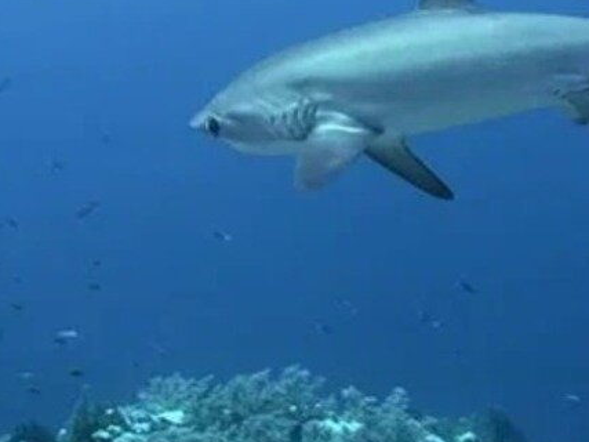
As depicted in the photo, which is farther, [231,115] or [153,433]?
[153,433]

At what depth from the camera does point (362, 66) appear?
21.4 ft

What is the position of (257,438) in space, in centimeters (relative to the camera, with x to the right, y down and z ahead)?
(-22, 129, 872)

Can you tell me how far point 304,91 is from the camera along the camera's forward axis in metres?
6.61

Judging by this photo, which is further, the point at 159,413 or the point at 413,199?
the point at 413,199

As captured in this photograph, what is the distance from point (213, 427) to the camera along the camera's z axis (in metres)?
9.62

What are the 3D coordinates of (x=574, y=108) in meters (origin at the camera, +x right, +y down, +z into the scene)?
(1.30, -0.52, 6.63)

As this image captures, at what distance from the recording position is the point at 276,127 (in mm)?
6667

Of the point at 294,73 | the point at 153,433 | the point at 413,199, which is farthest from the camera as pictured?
the point at 413,199

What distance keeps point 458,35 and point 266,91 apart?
3.06 ft

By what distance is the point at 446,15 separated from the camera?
6.69 meters

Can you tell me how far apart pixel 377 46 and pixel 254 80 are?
0.63 meters

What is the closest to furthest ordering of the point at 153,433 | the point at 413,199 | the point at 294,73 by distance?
the point at 294,73 → the point at 153,433 → the point at 413,199

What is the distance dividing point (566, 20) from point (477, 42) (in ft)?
1.44

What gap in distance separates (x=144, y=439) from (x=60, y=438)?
71.7 inches

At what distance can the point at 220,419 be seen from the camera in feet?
32.8

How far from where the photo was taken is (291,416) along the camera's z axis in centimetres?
1012

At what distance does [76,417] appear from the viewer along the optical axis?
995cm

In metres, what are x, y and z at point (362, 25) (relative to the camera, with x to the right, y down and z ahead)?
(0.32, -0.93, 6.85)

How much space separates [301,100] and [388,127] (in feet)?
1.37

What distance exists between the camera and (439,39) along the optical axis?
6.48 metres

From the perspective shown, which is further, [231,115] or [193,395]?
[193,395]

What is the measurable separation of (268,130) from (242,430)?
2.84m
